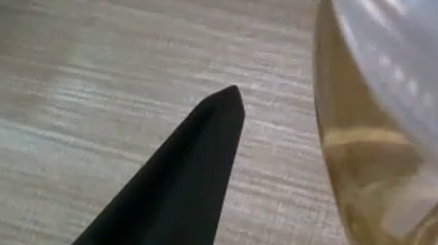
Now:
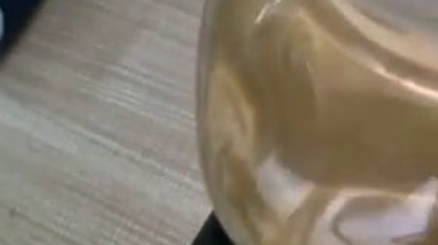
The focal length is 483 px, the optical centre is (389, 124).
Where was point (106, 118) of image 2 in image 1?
[59, 115]
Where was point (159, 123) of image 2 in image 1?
[112, 112]
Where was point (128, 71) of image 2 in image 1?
[74, 68]
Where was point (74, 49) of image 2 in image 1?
[17, 55]
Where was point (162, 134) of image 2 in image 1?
[116, 121]
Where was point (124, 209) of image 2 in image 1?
[89, 196]
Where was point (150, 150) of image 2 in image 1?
[107, 138]
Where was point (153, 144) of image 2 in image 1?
[109, 132]
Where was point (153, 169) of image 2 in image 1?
[112, 155]
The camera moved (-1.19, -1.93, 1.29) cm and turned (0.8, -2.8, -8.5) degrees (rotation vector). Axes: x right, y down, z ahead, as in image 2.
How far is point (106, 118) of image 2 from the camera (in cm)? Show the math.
In image 1: (59, 115)
Lens distortion: small
Without the rotation = (59, 115) rotated by (-0.8, 2.8, 8.5) degrees = (97, 76)
Disparity in y = 76 - 118 = -42 px
Pixels from centre = 76 - 124 = -48 px
Depth = (focal length · move down - pixels from centre · move ahead) / disparity = (483 · (-1.93) - (-48) · 1.29) / (-42) = (-932.19 - (-61.92)) / (-42) = -870.27 / (-42) = 20.7 cm
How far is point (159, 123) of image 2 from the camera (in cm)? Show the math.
In image 1: (112, 112)
Lens distortion: small
Without the rotation = (112, 112) rotated by (-0.8, 2.8, 8.5) degrees = (147, 81)
Disparity in y = 81 - 123 = -42 px
Pixels from centre = 81 - 124 = -43 px
Depth = (focal length · move down - pixels from centre · move ahead) / disparity = (483 · (-1.93) - (-43) · 1.29) / (-42) = (-932.19 - (-55.47)) / (-42) = -876.72 / (-42) = 20.9 cm
